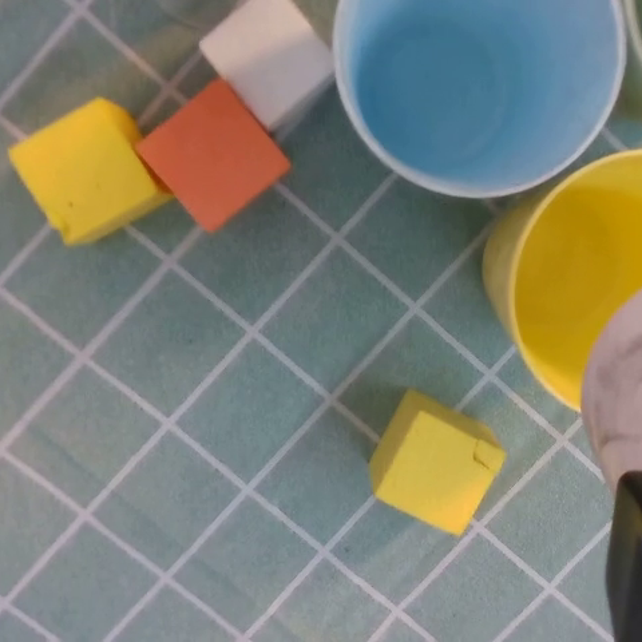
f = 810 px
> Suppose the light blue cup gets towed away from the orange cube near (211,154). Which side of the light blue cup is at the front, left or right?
right
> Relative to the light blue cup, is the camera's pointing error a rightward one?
no
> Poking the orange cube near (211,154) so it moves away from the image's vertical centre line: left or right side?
right
